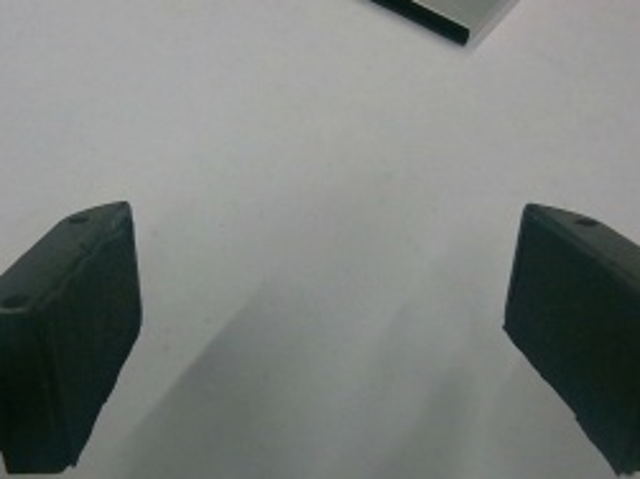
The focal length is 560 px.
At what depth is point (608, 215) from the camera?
14.0 centimetres

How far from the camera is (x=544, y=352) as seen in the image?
0.317ft

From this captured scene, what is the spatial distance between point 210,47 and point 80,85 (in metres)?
0.039

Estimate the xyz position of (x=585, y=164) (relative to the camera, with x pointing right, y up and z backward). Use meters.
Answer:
(0.069, 0.019, -0.148)

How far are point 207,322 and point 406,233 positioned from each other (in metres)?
0.052

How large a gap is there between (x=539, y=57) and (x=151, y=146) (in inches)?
4.51

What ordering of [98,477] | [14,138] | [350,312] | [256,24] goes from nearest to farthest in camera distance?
[98,477] < [350,312] < [14,138] < [256,24]

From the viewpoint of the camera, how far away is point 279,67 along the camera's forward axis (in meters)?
0.162

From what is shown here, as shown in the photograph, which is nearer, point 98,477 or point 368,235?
point 98,477

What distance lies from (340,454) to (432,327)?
3.4 cm

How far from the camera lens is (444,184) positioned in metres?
0.143

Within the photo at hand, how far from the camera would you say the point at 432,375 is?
0.117 metres

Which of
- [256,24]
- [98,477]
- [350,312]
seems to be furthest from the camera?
[256,24]

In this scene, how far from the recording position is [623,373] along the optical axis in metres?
0.079

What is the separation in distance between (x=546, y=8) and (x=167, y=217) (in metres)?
0.135

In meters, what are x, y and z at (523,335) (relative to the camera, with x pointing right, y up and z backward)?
(0.037, -0.018, -0.102)

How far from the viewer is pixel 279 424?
0.110m

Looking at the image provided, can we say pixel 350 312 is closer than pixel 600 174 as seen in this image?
Yes

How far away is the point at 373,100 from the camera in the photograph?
6.17 inches

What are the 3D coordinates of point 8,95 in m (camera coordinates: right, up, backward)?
(-0.088, 0.041, -0.153)

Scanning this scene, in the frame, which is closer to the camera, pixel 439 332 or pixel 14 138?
pixel 439 332

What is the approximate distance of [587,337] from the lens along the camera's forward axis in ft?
0.283

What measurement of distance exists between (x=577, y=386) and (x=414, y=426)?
1.38 inches
